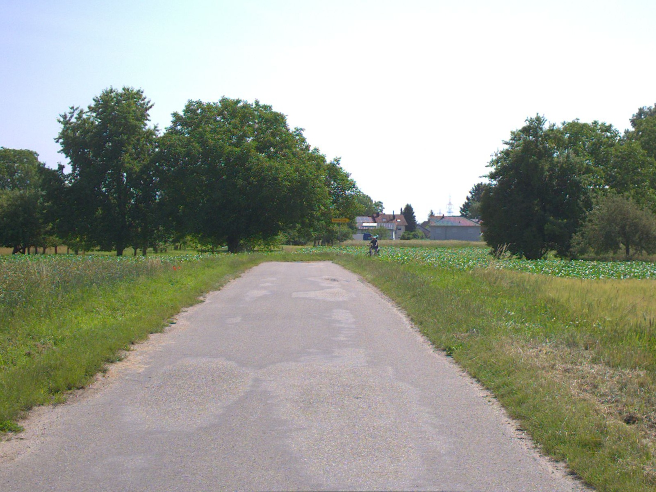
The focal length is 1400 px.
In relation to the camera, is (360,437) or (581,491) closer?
(581,491)

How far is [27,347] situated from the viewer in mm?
15425

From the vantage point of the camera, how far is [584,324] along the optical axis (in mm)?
17670

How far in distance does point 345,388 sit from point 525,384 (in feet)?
5.30

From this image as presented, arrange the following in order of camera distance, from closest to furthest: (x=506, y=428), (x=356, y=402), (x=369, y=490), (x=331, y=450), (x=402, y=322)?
(x=369, y=490)
(x=331, y=450)
(x=506, y=428)
(x=356, y=402)
(x=402, y=322)

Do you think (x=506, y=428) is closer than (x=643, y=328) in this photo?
Yes

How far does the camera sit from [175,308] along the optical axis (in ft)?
75.8

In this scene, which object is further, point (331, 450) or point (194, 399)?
point (194, 399)

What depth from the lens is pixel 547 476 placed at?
8.56 m

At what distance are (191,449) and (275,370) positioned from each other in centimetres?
477

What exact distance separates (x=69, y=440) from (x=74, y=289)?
46.1 feet

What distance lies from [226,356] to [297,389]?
131 inches

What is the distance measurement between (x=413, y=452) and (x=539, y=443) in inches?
41.4

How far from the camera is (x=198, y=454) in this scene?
893 centimetres

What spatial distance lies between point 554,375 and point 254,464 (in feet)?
15.8

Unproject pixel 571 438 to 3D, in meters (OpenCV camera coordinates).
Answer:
(1.62, 1.27, 9.30)

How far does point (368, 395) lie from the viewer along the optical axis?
12.1 metres

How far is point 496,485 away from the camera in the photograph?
8.24 m

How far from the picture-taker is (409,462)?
8.94 m

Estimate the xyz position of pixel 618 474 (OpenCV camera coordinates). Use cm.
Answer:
(170, 133, 820)

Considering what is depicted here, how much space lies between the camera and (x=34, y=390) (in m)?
11.7

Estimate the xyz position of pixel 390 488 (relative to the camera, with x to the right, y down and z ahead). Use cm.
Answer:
(36, 138, 805)

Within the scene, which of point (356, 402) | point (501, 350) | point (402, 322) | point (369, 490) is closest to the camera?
point (369, 490)
